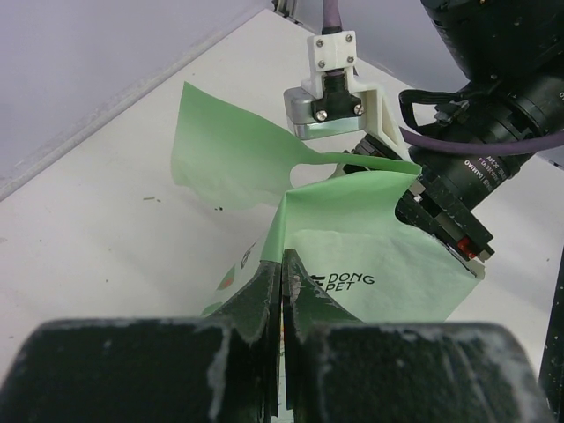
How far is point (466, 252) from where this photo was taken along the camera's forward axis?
21.2cm

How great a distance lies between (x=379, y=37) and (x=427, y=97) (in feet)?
1.943

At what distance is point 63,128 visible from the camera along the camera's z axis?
18.43 inches

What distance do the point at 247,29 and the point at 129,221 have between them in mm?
464

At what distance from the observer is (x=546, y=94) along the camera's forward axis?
186 mm

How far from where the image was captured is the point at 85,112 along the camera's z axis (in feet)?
1.586

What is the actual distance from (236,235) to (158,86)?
0.303m

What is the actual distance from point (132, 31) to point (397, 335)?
563mm

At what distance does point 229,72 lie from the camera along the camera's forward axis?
2.029 feet

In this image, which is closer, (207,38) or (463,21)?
(463,21)

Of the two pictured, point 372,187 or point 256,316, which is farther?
point 372,187

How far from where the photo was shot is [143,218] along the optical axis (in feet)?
1.499

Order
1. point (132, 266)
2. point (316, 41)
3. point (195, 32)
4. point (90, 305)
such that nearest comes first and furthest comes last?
point (316, 41) < point (90, 305) < point (132, 266) < point (195, 32)

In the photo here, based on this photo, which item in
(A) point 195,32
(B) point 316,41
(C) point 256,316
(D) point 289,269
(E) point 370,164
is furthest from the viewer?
(A) point 195,32

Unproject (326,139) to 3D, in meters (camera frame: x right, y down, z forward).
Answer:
(0.065, -0.119, 0.573)

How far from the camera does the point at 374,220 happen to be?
0.180 m

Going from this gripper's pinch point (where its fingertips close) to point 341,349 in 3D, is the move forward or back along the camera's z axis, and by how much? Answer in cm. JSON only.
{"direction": "back", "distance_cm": 11.7}

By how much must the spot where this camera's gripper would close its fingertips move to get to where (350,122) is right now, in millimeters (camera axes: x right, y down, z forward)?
(35, -65, 31)

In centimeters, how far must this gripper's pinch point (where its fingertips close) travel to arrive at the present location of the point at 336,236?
3.8

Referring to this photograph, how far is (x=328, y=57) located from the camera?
160mm

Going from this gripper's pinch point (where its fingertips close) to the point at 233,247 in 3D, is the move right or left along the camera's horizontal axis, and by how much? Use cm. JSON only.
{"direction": "left", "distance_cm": 6.9}

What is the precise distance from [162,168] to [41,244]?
17.8 cm

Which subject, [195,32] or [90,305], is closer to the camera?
[90,305]

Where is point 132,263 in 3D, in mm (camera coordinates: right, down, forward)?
(-193, 66, 426)

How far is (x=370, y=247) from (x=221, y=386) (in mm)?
163

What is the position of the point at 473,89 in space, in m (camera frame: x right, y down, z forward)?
(0.109, -0.071, 0.200)

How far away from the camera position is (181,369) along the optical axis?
0.031m
